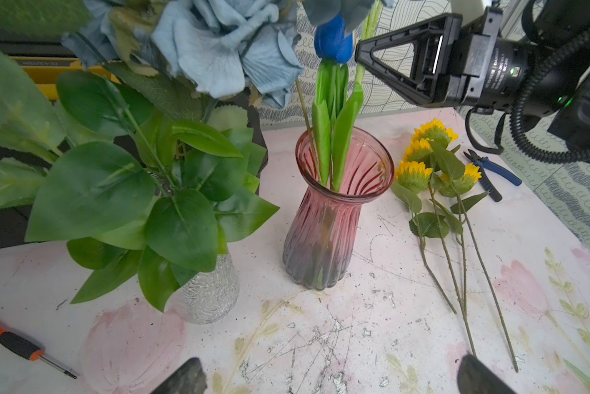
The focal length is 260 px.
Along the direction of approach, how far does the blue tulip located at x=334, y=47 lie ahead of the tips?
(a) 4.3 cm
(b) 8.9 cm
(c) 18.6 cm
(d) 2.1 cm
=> c
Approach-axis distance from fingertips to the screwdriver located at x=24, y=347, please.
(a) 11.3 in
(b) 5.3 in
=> b
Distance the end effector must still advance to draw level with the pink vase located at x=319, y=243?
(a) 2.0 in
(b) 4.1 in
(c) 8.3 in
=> c
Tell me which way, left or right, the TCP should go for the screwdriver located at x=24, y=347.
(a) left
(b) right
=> a
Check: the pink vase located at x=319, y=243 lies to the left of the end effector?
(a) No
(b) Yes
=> b
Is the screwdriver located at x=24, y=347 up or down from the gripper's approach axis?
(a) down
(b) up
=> a
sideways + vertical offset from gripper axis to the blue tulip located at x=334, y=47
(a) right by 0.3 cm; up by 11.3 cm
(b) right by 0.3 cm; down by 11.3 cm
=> a
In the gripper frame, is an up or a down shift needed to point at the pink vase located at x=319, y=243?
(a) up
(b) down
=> b
